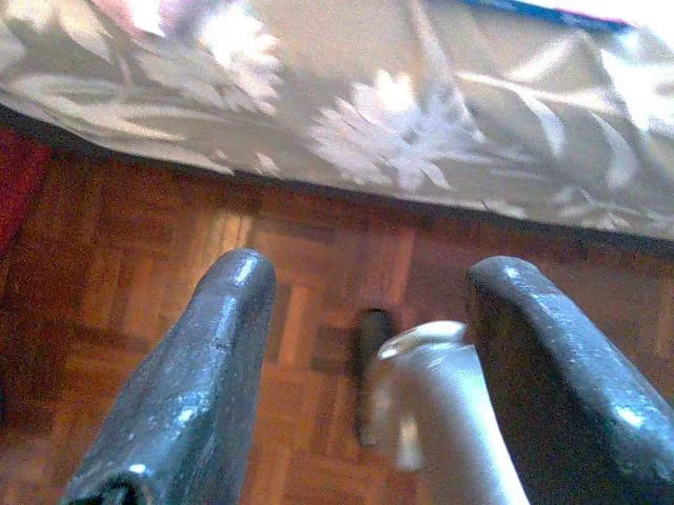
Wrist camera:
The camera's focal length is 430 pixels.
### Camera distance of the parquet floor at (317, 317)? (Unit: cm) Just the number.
71.3

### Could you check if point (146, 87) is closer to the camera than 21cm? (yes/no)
No.

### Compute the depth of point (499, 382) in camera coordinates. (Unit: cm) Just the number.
8.6

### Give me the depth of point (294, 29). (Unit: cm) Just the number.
28.0

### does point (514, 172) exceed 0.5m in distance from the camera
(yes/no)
No.

